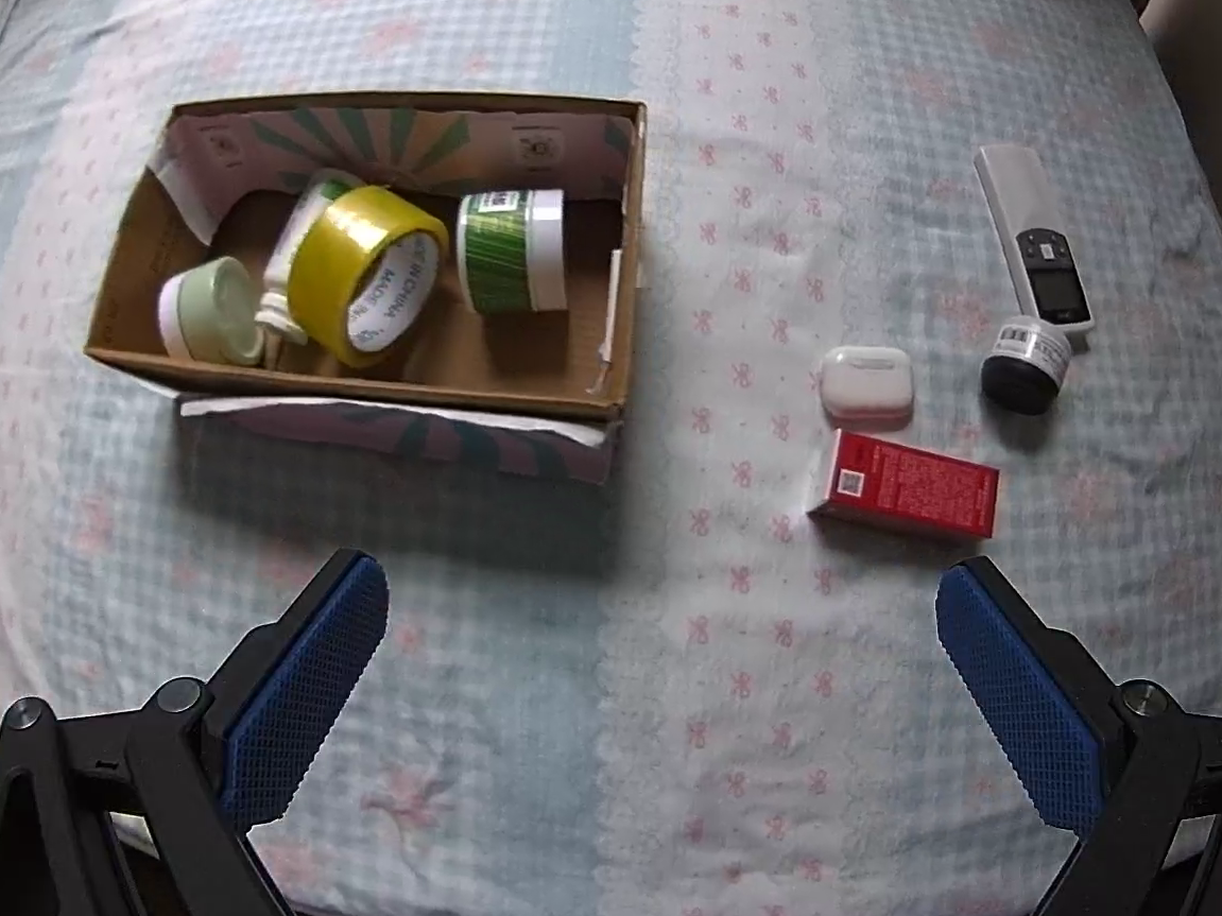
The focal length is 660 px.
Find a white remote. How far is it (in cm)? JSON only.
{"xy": [1021, 194], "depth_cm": 42.6}
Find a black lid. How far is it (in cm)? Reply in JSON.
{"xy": [1015, 381], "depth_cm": 36.7}
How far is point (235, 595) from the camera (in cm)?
31.9
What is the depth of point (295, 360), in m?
0.368
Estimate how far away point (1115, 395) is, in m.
0.398
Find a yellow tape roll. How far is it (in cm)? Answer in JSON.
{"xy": [366, 261], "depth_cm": 29.8}
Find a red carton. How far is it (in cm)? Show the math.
Position in the image: (879, 482)
Endpoints: (899, 530), (916, 447)
Span in pixels = √((916 - 899)² + (530 - 447)²) = 85 px
Physical span ≈ 4.6 cm
Depth = focal length · physical span / span in pixels = 660 · 4.6 / 85 = 35.7 cm
